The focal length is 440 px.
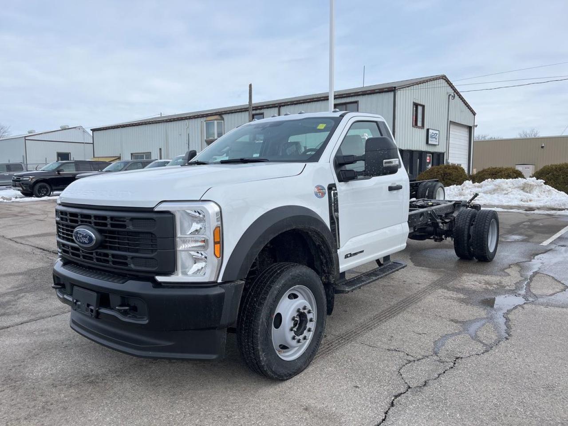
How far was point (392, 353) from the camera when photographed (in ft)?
12.1

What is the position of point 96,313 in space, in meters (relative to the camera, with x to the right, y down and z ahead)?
(-1.23, 0.66, 2.92)

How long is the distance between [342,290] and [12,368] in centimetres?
271

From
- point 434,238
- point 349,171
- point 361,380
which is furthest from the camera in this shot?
point 434,238

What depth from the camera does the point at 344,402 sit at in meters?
2.92

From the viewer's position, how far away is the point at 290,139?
13.9ft

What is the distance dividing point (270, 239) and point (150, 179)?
2.96 feet

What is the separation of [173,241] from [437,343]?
255 centimetres

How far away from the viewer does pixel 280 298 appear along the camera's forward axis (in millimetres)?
3057

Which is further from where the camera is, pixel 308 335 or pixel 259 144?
pixel 259 144

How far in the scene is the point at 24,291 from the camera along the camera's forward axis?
218 inches

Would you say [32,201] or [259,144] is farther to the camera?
[32,201]

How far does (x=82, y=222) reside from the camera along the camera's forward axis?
10.2 ft

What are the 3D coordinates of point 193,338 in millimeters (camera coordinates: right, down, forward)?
(-565, 784, 2771)

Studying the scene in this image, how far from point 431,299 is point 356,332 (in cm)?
148

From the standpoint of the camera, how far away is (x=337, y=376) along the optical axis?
3.29 metres

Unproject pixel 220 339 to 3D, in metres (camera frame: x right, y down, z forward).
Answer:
(-0.40, 0.80, 2.80)

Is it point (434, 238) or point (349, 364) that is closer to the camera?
point (349, 364)

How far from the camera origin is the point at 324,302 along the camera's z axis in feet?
11.5

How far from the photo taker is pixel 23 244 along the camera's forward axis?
859 centimetres

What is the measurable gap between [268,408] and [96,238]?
158 cm

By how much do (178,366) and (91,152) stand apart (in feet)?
183

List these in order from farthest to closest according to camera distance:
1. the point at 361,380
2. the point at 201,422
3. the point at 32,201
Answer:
the point at 32,201 > the point at 361,380 > the point at 201,422
